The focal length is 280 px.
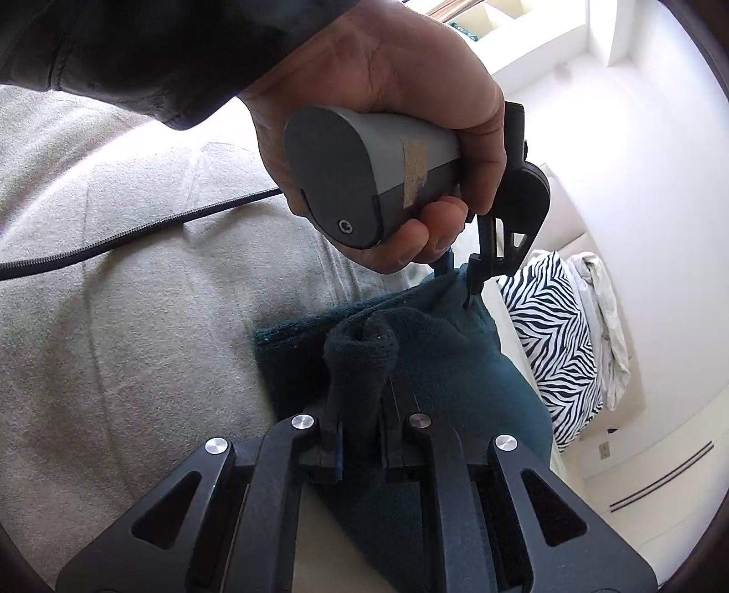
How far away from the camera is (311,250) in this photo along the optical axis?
0.15 m

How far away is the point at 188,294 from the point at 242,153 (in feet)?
0.33

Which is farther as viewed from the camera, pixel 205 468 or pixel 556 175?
pixel 556 175

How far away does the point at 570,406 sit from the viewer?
0.59m

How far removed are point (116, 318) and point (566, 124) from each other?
7.865ft

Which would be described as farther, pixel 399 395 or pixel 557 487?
pixel 399 395

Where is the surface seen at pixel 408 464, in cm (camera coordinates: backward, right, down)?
(-6.7, 1.4, 4.5)

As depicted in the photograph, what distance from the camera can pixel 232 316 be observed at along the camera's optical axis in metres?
0.10

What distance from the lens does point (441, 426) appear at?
0.07m

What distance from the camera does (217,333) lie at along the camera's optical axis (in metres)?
0.10

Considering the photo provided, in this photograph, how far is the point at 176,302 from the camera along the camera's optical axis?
88 mm

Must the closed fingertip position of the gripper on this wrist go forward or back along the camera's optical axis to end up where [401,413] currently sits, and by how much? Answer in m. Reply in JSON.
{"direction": "back", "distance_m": 0.046}

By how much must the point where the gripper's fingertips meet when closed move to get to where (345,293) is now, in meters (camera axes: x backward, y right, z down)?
(-0.033, -0.009, -0.039)

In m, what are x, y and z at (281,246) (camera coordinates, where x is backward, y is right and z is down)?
(-0.140, -0.039, -0.027)

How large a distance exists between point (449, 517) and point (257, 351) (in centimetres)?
8.9

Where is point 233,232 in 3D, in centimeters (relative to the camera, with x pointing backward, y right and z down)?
(-12.0, -5.8, -3.0)

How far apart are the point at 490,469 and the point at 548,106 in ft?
7.96

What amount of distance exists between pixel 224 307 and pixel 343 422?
0.206 ft

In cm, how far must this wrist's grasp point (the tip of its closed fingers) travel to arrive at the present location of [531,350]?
71.3

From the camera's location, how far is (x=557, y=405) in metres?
0.60

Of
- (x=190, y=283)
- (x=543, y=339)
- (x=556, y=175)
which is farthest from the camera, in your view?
(x=556, y=175)

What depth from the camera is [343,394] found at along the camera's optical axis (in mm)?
85

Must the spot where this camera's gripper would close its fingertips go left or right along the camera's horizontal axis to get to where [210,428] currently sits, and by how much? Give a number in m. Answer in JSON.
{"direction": "left", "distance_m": 0.051}

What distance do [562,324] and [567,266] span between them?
19.9 centimetres

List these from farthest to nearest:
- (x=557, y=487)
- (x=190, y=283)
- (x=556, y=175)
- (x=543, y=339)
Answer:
(x=556, y=175) > (x=543, y=339) > (x=190, y=283) > (x=557, y=487)

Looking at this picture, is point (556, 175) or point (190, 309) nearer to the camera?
point (190, 309)

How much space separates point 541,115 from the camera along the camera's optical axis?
4.726ft
